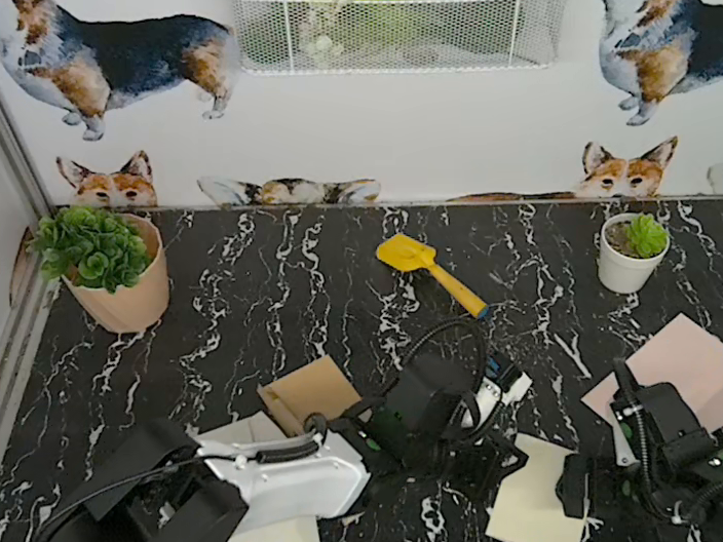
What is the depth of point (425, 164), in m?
1.23
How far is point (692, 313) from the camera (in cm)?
110.0
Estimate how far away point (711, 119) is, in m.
1.17
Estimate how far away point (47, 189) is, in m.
1.25
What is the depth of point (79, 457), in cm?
96.8
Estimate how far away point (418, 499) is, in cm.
92.8
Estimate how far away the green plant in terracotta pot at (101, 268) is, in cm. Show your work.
Edges: (101, 205), (101, 330)
Real size: about 17.3 cm
Size in pixels = 330 - 205 = 125 px
Focal length: about 770 px
Distance = focal length * real size / size in pixels = 770 * 17.3 / 125 = 106.6 cm
